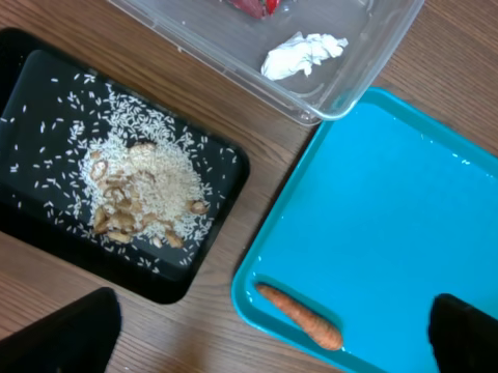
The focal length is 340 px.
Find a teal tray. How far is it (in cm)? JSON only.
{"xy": [407, 221], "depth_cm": 39.4}
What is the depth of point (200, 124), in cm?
36.5
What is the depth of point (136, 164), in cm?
35.6
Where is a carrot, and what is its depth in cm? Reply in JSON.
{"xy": [314, 325], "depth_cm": 38.3}
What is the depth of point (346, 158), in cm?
37.8
